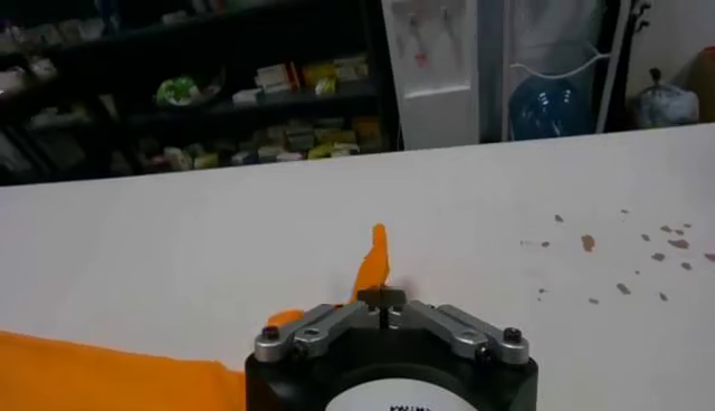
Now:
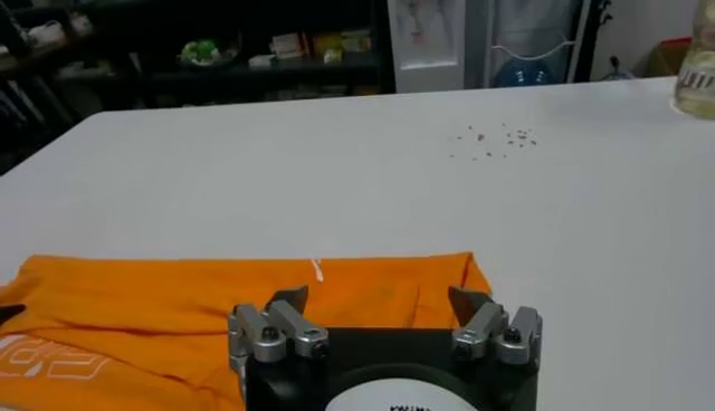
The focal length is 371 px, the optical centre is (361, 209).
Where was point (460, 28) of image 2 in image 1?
[473, 47]
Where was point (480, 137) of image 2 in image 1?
[589, 245]
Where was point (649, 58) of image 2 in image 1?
[692, 67]
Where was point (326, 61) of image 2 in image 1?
[319, 93]
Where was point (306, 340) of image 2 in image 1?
moved
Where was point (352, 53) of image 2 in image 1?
[347, 81]
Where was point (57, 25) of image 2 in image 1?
[18, 71]
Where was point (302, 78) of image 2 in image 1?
[293, 112]
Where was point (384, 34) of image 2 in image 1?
[383, 58]
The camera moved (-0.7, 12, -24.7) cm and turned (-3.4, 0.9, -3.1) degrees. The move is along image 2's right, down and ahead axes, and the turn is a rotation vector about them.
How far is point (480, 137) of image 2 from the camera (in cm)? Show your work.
Match in image 1: (589, 245)
Lens distortion: small
With the camera's turn undone = (589, 245) rotated by (3.4, -0.9, 3.1) degrees = (578, 235)
Disparity in x = 578 − 480 = 98 px
Pixels from centre = 578 − 361 = 217 px
Depth = (focal length × move right − pixels from centre × move ahead) / disparity = (371 × (-0.7) − 217 × (-24.7)) / 98 = (-259.7 − (-5359.9)) / 98 = 5100.2 / 98 = 52.0 cm
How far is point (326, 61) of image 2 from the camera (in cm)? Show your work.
Match in image 1: (319, 93)
Lens distortion: small
With the camera's turn undone = (319, 93) rotated by (3.4, -0.9, 3.1) degrees = (319, 66)
Disparity in x = 319 − 326 = -7 px, too small to triangulate
Depth by eye ≈ 173.4 cm
